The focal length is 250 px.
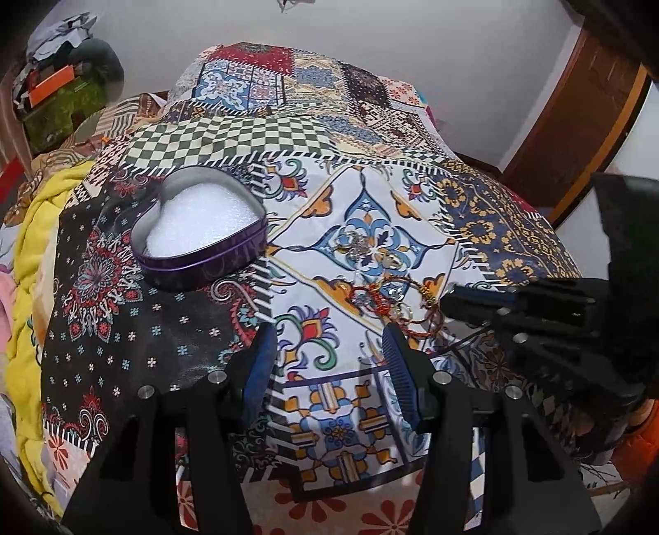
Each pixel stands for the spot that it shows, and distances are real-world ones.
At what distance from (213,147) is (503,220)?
331 mm

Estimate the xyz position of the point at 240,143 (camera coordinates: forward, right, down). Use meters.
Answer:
(0.232, -0.095, -0.128)

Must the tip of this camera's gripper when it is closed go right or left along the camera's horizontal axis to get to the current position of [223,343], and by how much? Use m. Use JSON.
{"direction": "left", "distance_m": 0.064}

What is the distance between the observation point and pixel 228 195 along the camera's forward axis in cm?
18.4

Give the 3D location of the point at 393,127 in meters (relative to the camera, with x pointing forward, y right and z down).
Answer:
(0.568, 0.162, -0.354)

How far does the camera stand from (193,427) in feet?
0.159

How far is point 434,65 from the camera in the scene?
3.649ft

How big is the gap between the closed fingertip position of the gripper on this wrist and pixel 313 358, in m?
0.030

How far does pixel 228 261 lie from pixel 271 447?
119 millimetres

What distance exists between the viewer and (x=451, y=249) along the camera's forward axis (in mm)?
238

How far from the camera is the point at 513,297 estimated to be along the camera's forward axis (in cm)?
13.2

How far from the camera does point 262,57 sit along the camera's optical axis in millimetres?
502

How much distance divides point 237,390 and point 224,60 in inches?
27.71

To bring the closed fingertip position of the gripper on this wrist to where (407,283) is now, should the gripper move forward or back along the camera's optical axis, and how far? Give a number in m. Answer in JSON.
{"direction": "forward", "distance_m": 0.077}

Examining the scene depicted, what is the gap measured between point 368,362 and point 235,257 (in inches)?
4.42

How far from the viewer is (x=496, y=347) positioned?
163 mm

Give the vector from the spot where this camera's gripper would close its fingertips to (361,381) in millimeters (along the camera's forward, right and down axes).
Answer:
(16, 20, 38)

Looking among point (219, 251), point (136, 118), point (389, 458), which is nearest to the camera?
point (389, 458)

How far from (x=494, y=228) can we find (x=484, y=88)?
1.817m

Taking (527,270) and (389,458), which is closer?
(389,458)

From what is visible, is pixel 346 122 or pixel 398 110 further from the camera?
pixel 398 110

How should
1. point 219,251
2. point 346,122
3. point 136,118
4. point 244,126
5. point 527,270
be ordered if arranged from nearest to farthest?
point 219,251 → point 527,270 → point 244,126 → point 346,122 → point 136,118

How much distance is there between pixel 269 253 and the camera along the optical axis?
0.191 meters

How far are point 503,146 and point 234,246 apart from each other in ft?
7.987

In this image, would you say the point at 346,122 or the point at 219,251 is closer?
the point at 219,251

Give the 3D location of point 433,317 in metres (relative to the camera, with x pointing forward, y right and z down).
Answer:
(0.192, 0.085, 0.043)

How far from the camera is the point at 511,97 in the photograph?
1.241 meters
